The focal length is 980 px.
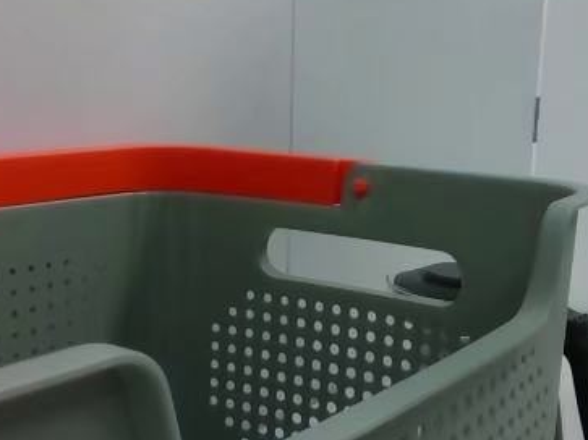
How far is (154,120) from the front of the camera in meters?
0.543

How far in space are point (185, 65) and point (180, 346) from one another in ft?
0.520

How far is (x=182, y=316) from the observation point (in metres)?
0.523

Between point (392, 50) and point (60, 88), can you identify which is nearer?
point (60, 88)

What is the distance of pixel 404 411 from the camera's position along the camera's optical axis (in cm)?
24.9

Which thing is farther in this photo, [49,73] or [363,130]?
[363,130]

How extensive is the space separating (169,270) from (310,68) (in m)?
0.199

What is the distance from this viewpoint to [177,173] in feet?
1.686

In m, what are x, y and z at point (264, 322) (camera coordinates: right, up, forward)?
(-0.015, -0.053, 0.507)

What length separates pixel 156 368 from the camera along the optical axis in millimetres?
173

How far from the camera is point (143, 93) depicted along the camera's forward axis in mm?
534

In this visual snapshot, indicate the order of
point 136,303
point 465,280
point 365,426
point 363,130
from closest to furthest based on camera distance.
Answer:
point 365,426 → point 465,280 → point 136,303 → point 363,130

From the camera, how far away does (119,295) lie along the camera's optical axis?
20.09 inches

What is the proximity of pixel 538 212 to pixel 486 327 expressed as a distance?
6.1cm

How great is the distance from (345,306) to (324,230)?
0.039 m

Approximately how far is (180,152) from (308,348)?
121 mm

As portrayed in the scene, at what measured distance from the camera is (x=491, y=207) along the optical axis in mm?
429

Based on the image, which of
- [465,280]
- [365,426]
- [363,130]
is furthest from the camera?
[363,130]

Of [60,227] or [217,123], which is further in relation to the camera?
[217,123]

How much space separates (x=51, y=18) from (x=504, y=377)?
28.5 cm

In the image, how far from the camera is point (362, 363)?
1.577 ft

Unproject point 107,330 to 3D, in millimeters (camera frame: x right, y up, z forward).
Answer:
(-96, -57, 508)

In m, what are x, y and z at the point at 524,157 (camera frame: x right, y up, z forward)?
(0.220, 0.060, 0.946)
